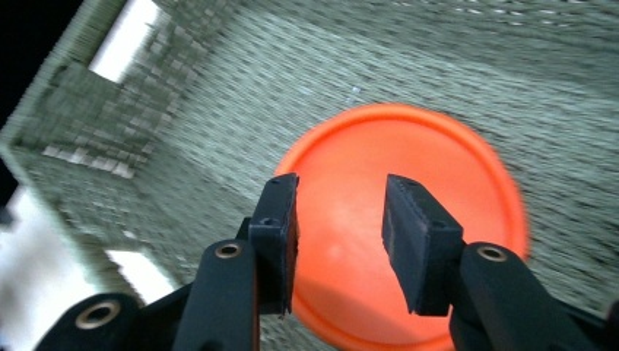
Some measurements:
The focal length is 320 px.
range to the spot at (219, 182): 290mm.
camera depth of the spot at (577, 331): 48mm.
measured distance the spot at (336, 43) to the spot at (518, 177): 176mm.
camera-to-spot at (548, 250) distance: 173mm.
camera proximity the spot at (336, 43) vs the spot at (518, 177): The spot at (518, 177).
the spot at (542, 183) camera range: 182mm.
